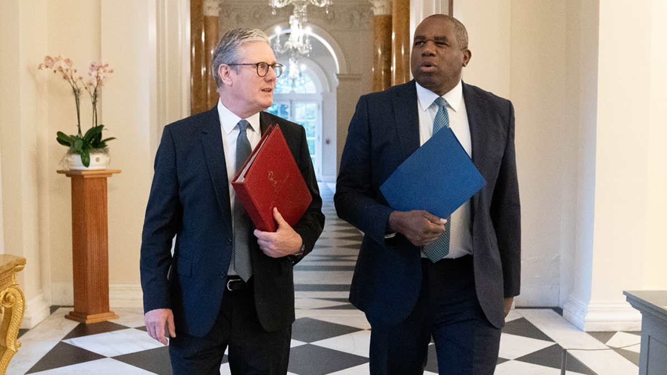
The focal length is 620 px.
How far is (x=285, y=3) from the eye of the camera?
10656mm

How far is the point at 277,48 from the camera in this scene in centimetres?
1415

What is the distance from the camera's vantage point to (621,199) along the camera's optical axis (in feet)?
15.8

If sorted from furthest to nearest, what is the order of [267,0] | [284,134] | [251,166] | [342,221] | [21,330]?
[267,0], [342,221], [21,330], [284,134], [251,166]

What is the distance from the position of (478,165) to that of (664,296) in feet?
2.88

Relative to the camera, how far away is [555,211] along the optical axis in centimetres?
548

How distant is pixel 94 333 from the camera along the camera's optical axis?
4652 millimetres

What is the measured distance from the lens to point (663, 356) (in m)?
2.09

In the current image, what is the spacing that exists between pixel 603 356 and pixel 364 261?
1106 mm

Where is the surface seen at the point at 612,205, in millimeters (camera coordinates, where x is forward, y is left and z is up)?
(4812, -2178, -143)

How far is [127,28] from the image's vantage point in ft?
17.6

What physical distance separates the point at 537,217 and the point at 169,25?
3.84 metres

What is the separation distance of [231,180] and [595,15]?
3.95m

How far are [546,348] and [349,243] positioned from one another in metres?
5.40

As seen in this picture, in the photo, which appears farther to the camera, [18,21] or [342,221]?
[342,221]

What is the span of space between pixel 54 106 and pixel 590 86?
14.7 ft

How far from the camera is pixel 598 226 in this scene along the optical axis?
4.81 m

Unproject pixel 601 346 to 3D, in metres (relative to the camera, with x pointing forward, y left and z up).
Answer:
(4.19, -1.82, -1.08)

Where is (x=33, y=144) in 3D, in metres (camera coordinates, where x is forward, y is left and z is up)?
(5.08, 2.48, 0.36)

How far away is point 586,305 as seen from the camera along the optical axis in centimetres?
486

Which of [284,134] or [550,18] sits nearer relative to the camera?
[284,134]

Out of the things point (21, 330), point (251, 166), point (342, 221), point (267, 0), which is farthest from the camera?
point (267, 0)

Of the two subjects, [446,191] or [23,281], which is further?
[23,281]
